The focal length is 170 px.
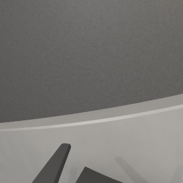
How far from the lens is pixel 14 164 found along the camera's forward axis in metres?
0.20

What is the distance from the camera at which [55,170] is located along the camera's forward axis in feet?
0.30

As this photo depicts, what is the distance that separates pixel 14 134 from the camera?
0.600ft

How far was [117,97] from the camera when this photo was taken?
947 mm

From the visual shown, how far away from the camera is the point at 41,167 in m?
0.18

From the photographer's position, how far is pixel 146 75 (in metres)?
0.86

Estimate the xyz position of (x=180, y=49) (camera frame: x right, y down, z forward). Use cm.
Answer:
(45.5, -21.8, 75.3)

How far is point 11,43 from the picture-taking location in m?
1.15

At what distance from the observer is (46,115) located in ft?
3.86

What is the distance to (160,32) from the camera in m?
0.77

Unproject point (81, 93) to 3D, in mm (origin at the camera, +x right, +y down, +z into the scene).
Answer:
(-63, 14, 1025)
